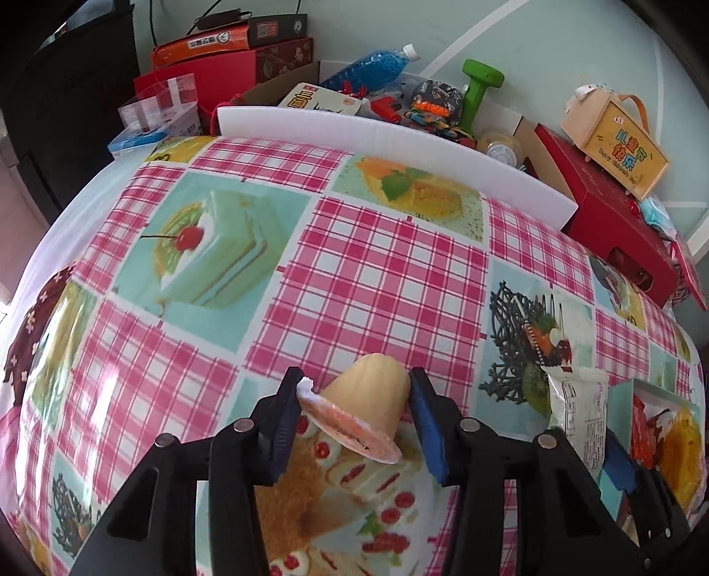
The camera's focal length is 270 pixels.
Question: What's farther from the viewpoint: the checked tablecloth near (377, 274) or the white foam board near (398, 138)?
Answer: the white foam board

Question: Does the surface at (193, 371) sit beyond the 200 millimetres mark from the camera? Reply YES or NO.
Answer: NO

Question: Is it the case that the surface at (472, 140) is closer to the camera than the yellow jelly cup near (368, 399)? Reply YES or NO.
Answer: NO

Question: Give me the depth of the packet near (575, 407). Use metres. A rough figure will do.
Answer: ~0.10 metres

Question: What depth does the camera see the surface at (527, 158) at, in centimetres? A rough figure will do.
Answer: ~33 centimetres

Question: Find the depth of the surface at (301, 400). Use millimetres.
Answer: ~103 millimetres

